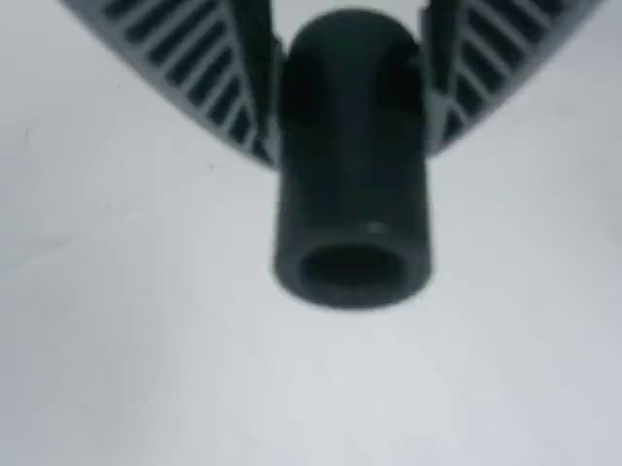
### What distance separates point <618, 118> from the camera? Reply in plain English.
Point <618, 118> is at a depth of 234mm.

